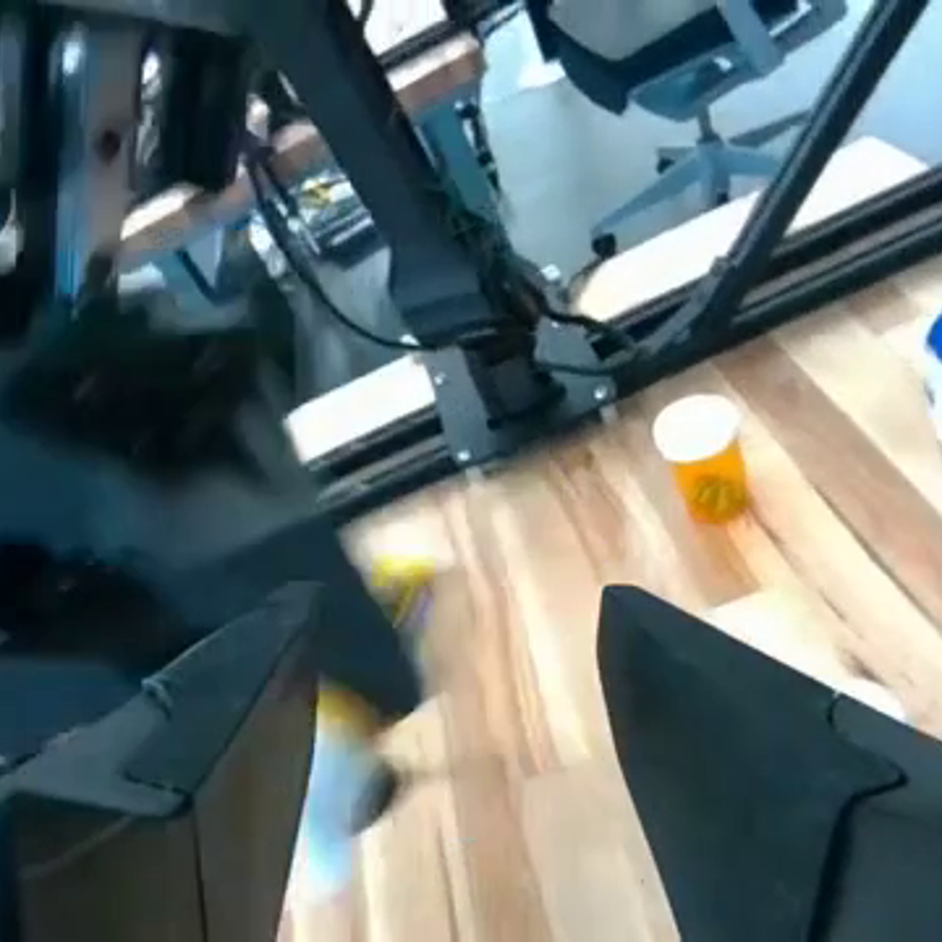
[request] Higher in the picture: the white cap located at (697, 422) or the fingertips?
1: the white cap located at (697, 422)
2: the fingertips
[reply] 1
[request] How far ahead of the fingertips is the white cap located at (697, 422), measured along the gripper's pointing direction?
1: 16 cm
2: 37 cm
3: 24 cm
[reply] 2
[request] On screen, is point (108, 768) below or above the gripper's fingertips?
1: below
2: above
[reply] 1
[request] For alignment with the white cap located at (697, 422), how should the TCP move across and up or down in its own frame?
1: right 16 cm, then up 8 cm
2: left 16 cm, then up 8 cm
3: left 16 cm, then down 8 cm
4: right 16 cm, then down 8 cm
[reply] 4
